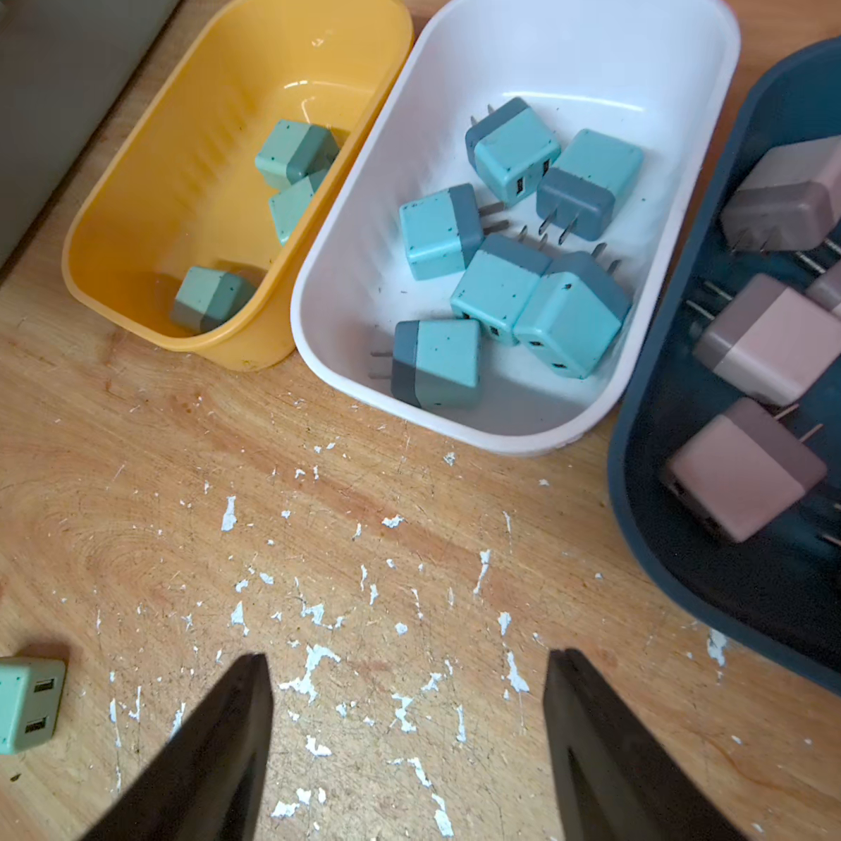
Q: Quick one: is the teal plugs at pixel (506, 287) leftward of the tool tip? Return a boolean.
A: False
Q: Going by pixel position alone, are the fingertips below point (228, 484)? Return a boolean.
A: True.
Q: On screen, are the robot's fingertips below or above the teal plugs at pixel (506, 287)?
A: Below.
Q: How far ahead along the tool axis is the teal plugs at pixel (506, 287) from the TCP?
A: Around 18.9 cm.
